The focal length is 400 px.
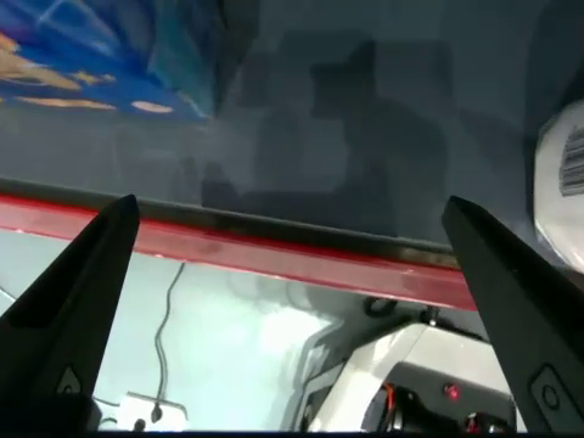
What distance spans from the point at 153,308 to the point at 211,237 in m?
0.992

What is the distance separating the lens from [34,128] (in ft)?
0.625

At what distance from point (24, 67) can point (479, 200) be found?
0.185 m

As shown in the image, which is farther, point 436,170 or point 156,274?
point 156,274

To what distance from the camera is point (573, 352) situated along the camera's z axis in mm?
73

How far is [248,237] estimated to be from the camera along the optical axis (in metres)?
0.189

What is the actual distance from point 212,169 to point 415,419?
34.80 inches

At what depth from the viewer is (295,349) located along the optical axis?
3.563 ft

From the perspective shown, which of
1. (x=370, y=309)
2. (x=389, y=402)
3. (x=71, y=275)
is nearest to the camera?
(x=71, y=275)

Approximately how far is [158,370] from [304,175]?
1.087m

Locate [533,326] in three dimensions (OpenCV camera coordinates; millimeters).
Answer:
(49, 22, 84)

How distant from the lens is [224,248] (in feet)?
0.627

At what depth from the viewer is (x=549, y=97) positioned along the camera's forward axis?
0.186m

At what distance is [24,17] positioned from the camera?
0.284 ft

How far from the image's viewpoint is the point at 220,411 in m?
1.109

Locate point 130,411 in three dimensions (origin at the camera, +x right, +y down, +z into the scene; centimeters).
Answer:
(-45.7, 54.5, 108.4)

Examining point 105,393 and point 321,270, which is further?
point 105,393

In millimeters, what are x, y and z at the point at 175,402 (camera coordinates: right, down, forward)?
(-333, 522, 1106)

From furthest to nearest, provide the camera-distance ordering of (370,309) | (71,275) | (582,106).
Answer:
(370,309)
(582,106)
(71,275)

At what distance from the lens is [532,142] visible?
0.606 ft

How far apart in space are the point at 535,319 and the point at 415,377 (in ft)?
2.831

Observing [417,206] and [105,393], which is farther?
[105,393]

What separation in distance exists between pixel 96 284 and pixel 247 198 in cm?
9.8
